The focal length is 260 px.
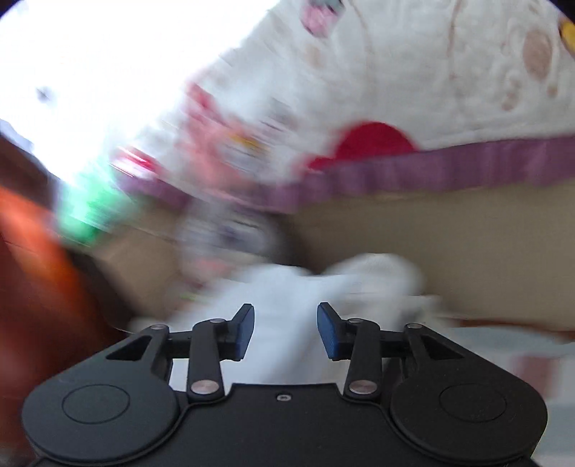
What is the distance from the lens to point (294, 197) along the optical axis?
0.43 meters

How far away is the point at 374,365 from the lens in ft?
0.21

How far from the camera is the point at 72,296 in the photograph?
0.35 m

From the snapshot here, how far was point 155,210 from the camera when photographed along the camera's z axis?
59.8cm

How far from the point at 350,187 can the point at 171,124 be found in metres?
0.60

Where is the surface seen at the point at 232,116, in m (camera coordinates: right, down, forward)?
(-0.102, -0.260, 0.472)

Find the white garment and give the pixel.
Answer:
[288, 287]

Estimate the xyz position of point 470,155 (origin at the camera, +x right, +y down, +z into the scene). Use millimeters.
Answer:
(185, -91, 204)

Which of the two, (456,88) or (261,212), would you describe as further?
(261,212)

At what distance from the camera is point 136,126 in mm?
658

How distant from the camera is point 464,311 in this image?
1.075ft

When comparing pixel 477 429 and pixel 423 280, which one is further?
pixel 423 280

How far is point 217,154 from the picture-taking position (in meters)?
0.50

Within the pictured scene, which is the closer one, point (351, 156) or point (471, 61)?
point (471, 61)

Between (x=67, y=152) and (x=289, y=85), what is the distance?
66.3 cm

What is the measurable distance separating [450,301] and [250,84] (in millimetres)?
499

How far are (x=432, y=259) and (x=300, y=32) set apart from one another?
362 mm

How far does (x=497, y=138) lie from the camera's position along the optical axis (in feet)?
0.56
